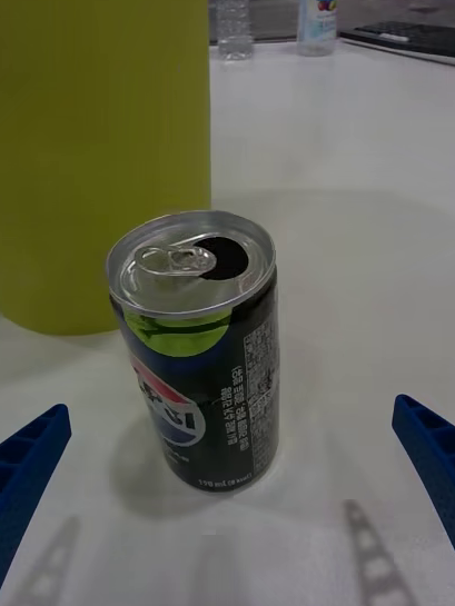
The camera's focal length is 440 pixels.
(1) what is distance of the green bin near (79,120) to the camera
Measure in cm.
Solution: 17.8 centimeters.
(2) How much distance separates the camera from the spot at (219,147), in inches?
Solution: 17.7 inches.
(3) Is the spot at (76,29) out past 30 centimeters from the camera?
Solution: No.
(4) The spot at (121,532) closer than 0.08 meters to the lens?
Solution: No.
